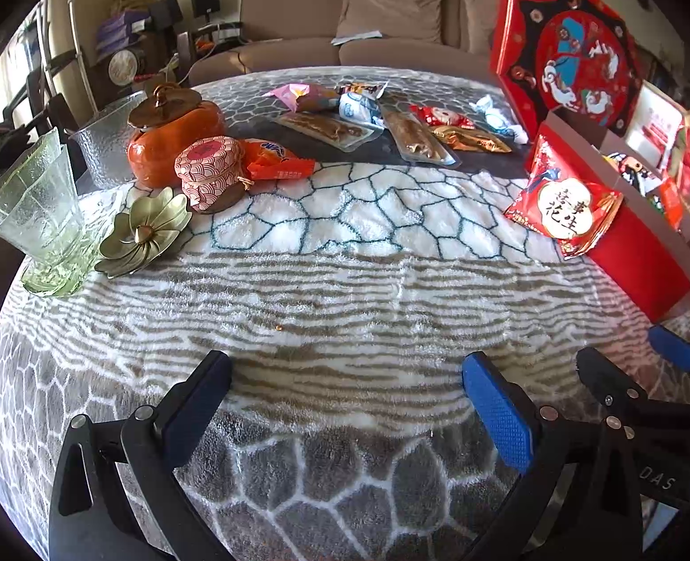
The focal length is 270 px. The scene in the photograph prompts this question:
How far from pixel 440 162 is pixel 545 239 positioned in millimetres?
105

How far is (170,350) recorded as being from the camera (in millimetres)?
111

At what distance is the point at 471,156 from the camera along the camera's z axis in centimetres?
21.2

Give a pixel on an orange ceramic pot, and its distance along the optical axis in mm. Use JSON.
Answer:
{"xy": [170, 137], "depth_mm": 147}

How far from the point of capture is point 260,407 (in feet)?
0.325

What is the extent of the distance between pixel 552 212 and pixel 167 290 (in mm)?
239

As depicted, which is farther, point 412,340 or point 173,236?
point 173,236

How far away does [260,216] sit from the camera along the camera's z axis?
163mm

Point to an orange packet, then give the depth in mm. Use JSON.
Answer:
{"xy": [277, 162], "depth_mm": 162}

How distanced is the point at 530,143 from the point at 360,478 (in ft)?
1.203

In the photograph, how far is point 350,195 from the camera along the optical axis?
0.174 meters

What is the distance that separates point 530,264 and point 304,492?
17.0cm

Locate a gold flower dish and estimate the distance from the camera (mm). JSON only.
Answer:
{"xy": [143, 233], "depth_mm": 151}

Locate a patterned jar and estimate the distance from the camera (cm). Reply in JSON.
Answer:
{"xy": [210, 173], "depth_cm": 14.3}

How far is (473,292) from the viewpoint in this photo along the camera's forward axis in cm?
13.1

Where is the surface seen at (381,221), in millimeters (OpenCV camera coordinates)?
(22, -35, 159)

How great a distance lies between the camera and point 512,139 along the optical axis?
0.247m

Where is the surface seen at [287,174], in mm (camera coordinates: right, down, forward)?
(-39, -70, 171)

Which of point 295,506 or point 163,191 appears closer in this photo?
point 295,506

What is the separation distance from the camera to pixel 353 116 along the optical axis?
0.773 feet

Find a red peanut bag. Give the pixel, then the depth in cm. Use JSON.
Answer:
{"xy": [566, 199], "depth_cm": 12.6}
